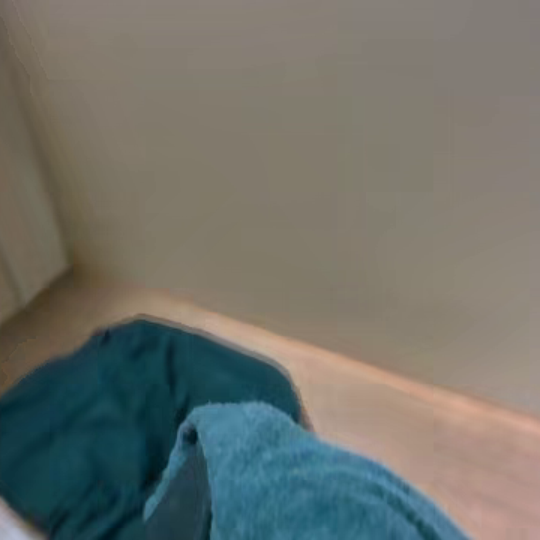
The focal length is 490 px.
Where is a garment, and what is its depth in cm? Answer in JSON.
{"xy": [69, 443], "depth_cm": 48.4}
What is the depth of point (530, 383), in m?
0.575
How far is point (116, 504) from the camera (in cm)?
44.8
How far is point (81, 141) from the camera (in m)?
0.658
